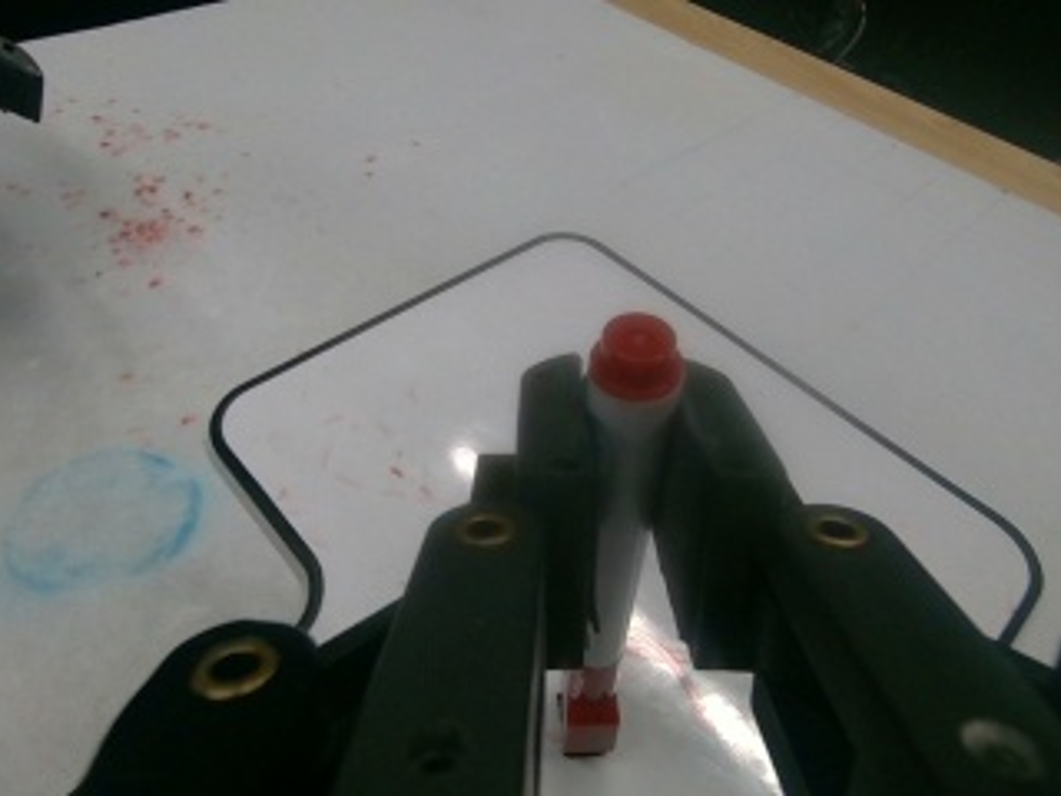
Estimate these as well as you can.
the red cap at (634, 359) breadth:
0.4 inches
